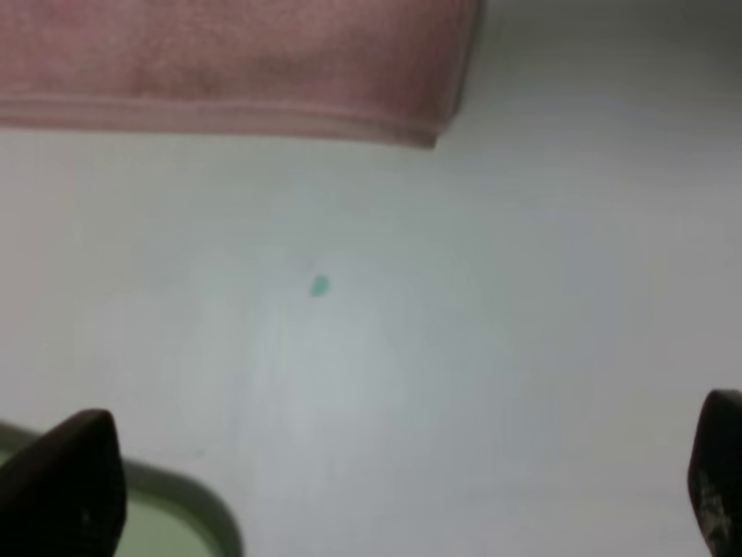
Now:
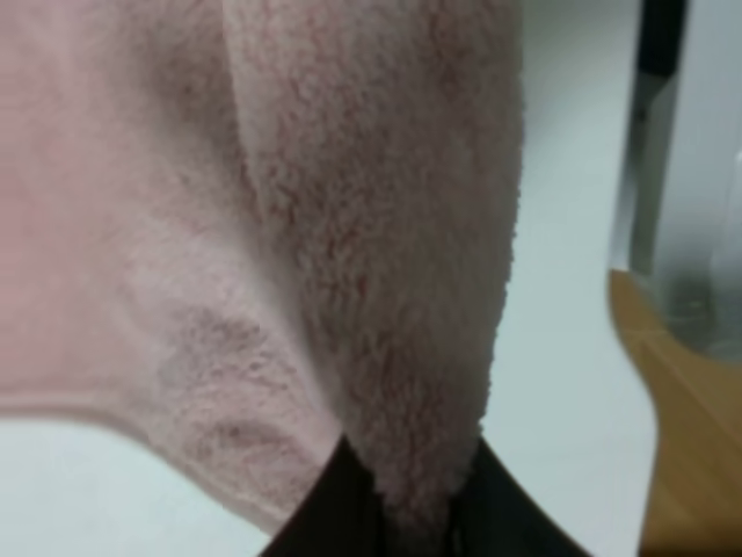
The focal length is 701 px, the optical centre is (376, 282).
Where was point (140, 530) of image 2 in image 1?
[303, 455]
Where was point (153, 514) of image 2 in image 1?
[318, 442]
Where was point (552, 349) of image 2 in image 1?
[715, 374]
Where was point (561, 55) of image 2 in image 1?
out of view
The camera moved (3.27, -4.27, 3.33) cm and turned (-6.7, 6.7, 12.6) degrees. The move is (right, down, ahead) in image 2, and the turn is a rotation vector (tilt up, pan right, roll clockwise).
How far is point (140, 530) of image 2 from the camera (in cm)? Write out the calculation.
Same point in image 1: (303, 455)
Lens distortion: small
Corrected for the turn = (303, 455) rotated by (6.7, -6.7, -12.6) degrees = (253, 393)
Shift in y = 393 - 530 = -137 px
Pixels from centre = 393 - 282 = 111 px
Depth = (focal length * move down - pixels from centre * move ahead) / shift = (701 * (-4.27) - 111 * 3.33) / (-137) = (-2993.27 - 369.63) / (-137) = -3362.9 / (-137) = 24.5 cm
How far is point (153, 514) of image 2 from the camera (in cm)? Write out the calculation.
Same point in image 1: (318, 442)
Lens distortion: small
Corrected for the turn = (318, 442) rotated by (6.7, -6.7, -12.6) degrees = (264, 377)
Shift in y = 377 - 514 = -137 px
Pixels from centre = 377 - 282 = 95 px
Depth = (focal length * move down - pixels from centre * move ahead) / shift = (701 * (-4.27) - 95 * 3.33) / (-137) = (-2993.27 - 316.35) / (-137) = -3309.62 / (-137) = 24.2 cm
